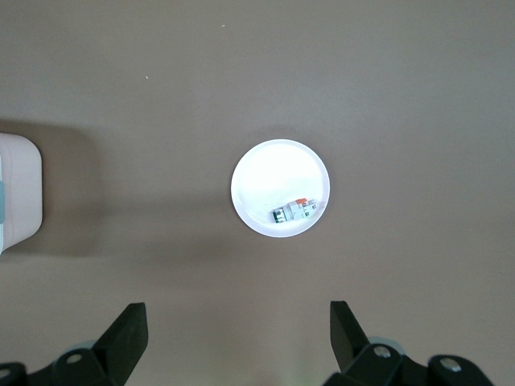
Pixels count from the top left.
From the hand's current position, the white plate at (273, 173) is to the right.
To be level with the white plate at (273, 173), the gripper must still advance 0.43m.
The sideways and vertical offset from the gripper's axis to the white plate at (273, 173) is 0.04m to the right and 0.05m up.
